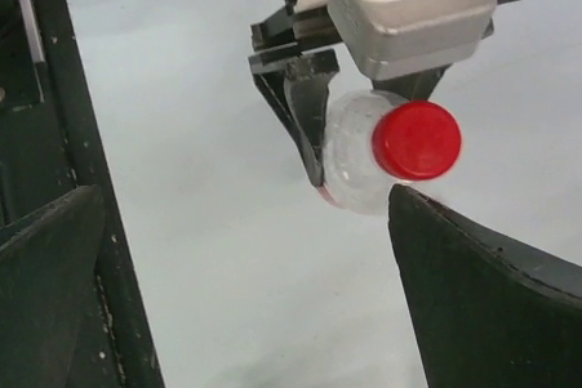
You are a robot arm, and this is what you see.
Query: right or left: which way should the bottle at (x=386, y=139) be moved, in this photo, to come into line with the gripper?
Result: left
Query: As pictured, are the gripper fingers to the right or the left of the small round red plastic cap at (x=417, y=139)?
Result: left
